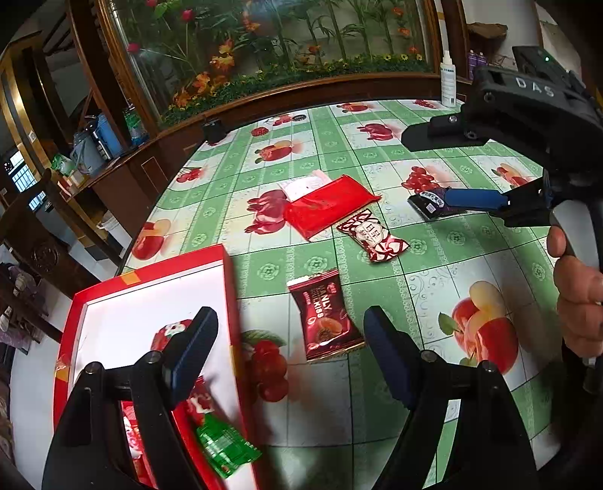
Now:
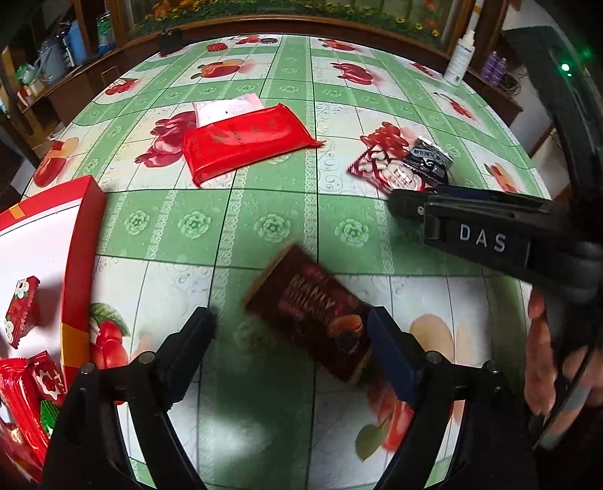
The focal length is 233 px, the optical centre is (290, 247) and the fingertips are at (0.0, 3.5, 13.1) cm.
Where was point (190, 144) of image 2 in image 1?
[293, 214]
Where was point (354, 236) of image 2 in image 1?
[418, 248]
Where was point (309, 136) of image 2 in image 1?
[370, 194]
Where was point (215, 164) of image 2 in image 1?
[316, 224]
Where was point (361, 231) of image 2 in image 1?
[421, 244]
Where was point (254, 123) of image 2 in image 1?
[332, 192]
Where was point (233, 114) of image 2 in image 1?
[313, 188]
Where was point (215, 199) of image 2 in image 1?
[325, 246]
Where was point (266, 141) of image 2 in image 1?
[345, 203]
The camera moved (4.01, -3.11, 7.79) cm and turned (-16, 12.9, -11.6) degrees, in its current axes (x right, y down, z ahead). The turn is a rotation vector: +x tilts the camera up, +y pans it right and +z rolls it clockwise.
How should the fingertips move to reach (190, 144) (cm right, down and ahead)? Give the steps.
Match in image 1: (293, 214)
Lens distortion: too large to triangulate
Estimated depth ≈ 15.6 cm
Right of the camera ≈ -7.8 cm
Down from the camera ≈ -7.9 cm
From the fingertips = (right, down, depth) − fingertips = (-7.8, -7.9, 15.6) − (0.0, 3.5, 13.1) = (-7.8, -11.4, 2.5) cm
Between the fingers? no
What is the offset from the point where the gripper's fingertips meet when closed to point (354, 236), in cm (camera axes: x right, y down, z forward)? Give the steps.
Match in image 1: (418, 248)
Lens distortion: too large to triangulate
Estimated depth ≈ 14.4 cm
Right of the camera = (x − centre x) × depth / focal length = (354 − 290) × 14.4 / 233 = 4.0 cm
Down from the camera = (y − centre y) × depth / focal length = (236 − 247) × 14.4 / 233 = -0.7 cm
From the fingertips = (right, down, depth) − fingertips = (4.0, -0.7, 14.4) − (0.0, 3.5, 13.1) = (4.0, -4.2, 1.3) cm
Between the fingers? no
